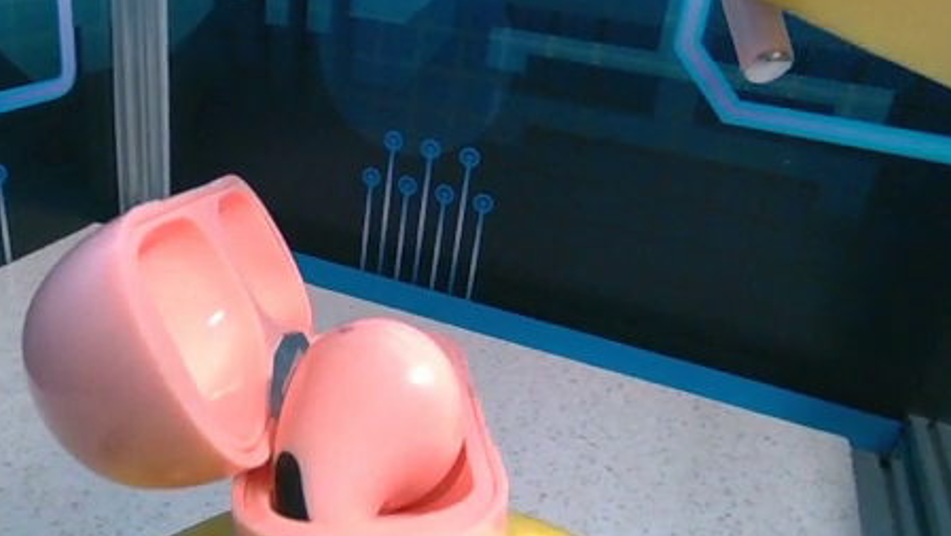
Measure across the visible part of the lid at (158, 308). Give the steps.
Real size ~ 2.1 cm
Opposite edges: (127, 214), (216, 480)
Size in the image = sqrt((216 - 127)**2 + (480 - 214)**2) = 280 px
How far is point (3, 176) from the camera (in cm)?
72.0
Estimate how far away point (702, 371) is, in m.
0.689
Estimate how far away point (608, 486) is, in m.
0.533
